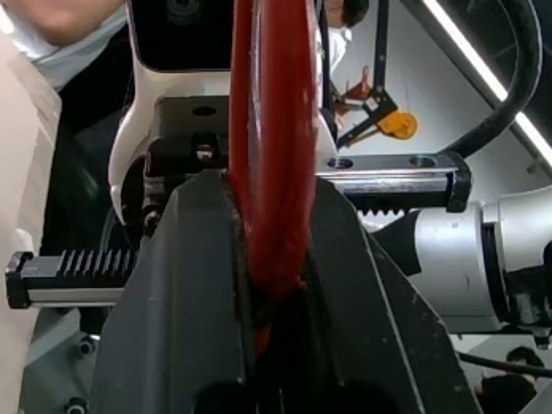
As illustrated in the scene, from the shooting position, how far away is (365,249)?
0.072 m

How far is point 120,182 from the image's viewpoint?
0.682 ft

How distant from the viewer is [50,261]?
0.179m

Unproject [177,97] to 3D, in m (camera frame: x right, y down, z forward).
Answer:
(-0.027, -0.029, 0.167)

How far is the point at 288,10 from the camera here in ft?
0.196

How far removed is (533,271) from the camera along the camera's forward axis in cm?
30.9

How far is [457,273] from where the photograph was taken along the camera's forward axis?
0.322 metres

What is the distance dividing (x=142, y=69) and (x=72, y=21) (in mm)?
744

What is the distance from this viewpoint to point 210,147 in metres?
0.163

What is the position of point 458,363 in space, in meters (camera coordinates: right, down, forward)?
(0.018, 0.015, 0.066)

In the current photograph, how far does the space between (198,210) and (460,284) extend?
0.269 metres

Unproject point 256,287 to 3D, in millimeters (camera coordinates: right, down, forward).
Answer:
(-2, 8, 67)

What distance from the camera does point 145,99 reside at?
170mm

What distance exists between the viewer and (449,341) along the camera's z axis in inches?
2.67

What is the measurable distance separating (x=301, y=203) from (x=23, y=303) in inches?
5.62

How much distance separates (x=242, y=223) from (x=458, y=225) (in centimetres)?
27.4

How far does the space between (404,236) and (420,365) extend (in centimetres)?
27.7
